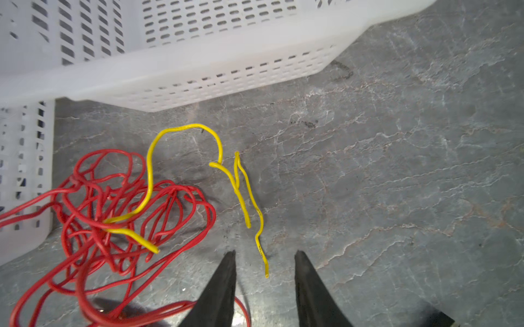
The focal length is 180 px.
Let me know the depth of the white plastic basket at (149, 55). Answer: 84 millimetres
